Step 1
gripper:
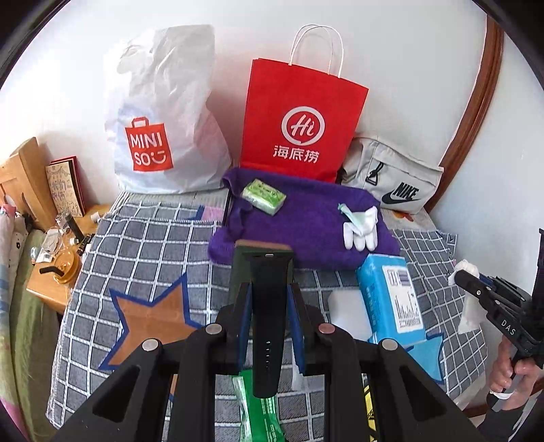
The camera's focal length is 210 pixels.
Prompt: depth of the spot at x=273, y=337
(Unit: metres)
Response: 0.121 meters.

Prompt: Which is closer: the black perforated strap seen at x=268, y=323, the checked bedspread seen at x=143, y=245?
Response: The black perforated strap is closest.

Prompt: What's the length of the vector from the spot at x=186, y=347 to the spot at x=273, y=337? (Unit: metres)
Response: 0.072 meters

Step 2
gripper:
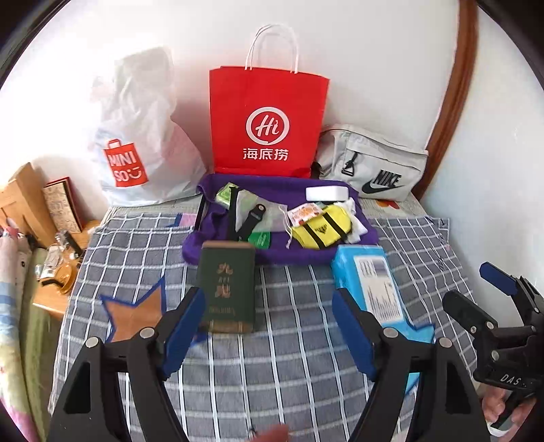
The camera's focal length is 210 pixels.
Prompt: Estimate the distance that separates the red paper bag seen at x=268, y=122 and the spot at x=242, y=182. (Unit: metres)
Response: roughly 0.147 meters

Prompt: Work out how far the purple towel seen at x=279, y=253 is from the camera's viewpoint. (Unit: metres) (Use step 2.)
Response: About 0.331 meters from the camera.

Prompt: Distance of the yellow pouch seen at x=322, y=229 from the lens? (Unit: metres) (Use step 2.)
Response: Roughly 0.382 meters.

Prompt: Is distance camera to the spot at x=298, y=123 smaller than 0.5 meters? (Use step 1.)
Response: Yes.

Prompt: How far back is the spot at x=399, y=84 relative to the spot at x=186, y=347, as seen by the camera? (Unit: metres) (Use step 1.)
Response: I'd say 0.304 meters.

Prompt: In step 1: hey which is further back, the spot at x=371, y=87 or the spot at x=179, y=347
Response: The spot at x=371, y=87 is further.

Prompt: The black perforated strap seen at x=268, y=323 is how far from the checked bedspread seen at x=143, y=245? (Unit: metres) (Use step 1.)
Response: Somewhere around 0.292 meters.

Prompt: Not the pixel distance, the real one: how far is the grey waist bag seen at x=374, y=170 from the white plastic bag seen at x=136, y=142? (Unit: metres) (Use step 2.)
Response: Close to 0.514 meters.

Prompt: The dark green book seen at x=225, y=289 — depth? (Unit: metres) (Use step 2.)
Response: It's about 0.250 meters away.

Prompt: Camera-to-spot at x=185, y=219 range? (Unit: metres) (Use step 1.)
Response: I'd estimate 0.363 meters.

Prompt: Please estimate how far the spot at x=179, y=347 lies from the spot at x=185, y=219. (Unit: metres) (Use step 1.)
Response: Close to 0.327 meters.

